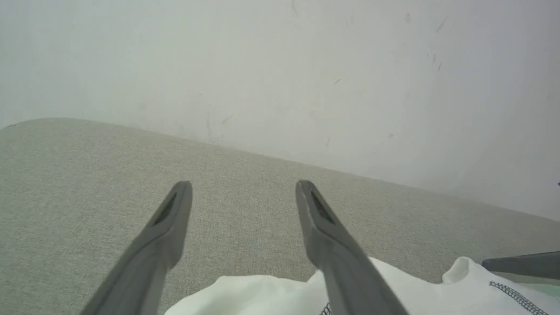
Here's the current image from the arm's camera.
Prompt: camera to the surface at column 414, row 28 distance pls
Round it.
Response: around 19 in

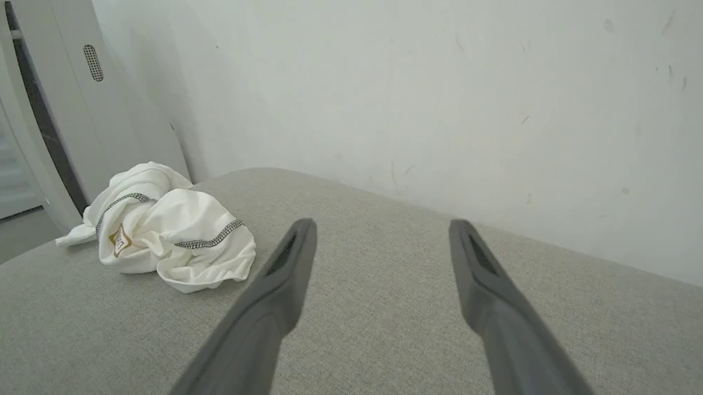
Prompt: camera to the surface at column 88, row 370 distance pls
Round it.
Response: around 11 in

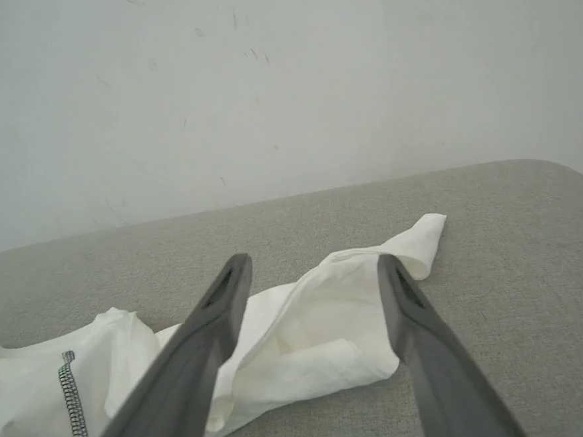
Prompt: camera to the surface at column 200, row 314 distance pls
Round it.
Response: around 3 in

